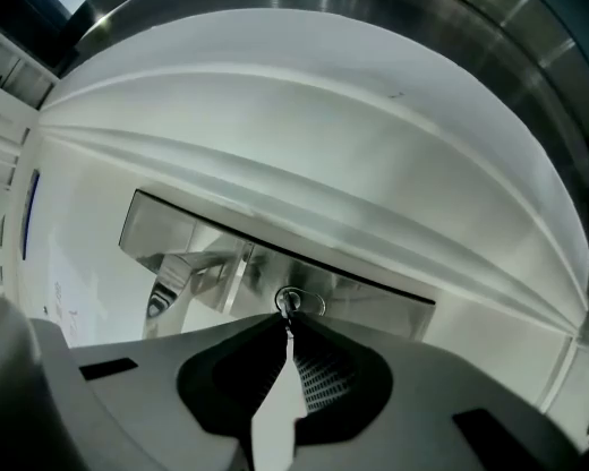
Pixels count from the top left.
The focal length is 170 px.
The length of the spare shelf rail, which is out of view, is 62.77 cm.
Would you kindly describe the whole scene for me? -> The wide-angle view shows a white surface with curved ridges and a shiny metal plate that has a handle and a round, lock-like fitting. Part of a dark and pale gripper fills the bottom of the photo, with a pale pointed piece reaching upward. Dark, shiny surfaces are visible along the top edge.
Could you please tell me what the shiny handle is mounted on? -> The handle is on a shiny metal plate set against a white surface.
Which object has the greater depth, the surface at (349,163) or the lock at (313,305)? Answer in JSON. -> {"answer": "lock at (313,305)"}
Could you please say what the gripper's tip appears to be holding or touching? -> Something small at the round, lock-like fitting
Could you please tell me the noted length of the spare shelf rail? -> The spare shelf rail is noted as 62.77 cm long.
